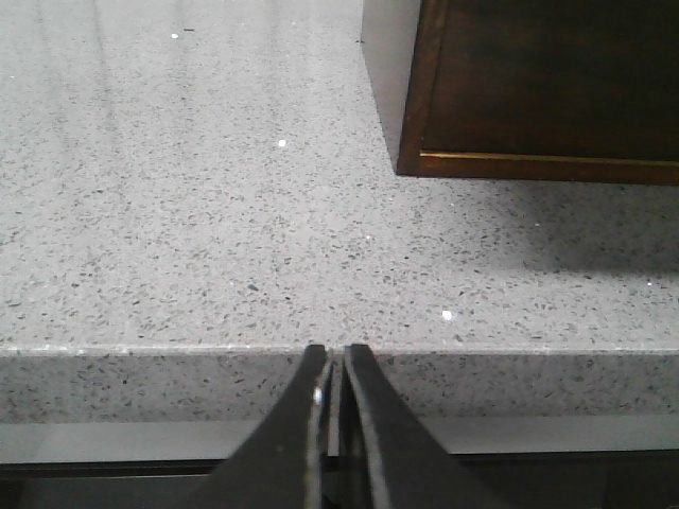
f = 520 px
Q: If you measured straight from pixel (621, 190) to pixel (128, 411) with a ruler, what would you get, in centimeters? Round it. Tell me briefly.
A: Approximately 27 cm.
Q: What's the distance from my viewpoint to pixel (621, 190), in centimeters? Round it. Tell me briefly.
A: Maybe 29 cm.
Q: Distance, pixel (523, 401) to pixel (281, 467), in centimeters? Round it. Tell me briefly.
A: Best guess: 17 cm.
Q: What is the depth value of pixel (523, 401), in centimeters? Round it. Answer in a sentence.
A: It's about 21 cm away.
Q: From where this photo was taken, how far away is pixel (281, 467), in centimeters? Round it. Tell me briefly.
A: Somewhere near 7 cm.
